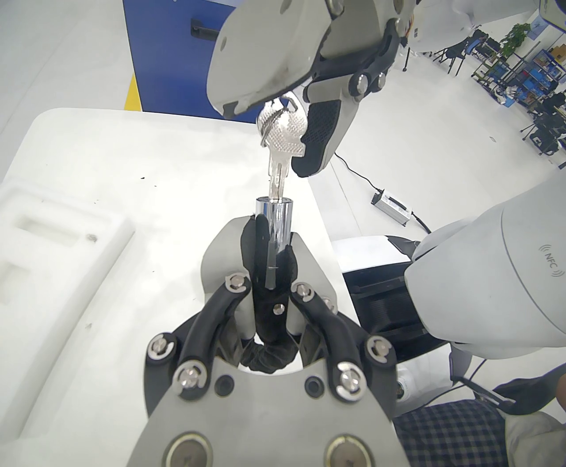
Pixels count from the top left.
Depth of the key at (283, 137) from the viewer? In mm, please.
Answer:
I'd estimate 92 millimetres.
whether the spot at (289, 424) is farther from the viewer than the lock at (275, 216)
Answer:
Nope
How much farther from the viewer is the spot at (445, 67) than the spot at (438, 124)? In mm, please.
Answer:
Approximately 1680 millimetres.
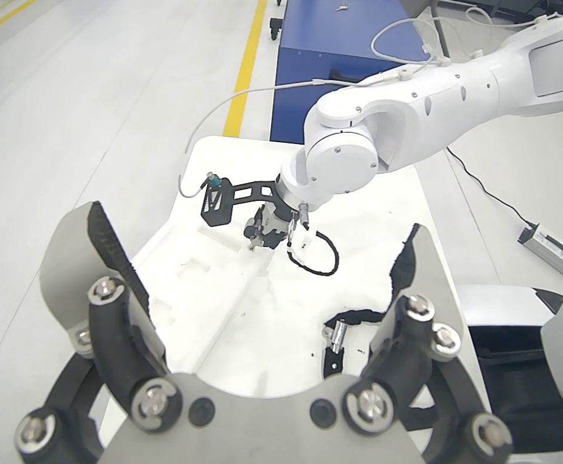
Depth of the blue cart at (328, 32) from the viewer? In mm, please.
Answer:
I'd estimate 731 millimetres.
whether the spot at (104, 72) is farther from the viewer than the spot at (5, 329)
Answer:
Yep
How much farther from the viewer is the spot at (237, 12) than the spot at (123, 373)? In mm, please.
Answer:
Approximately 2549 millimetres.
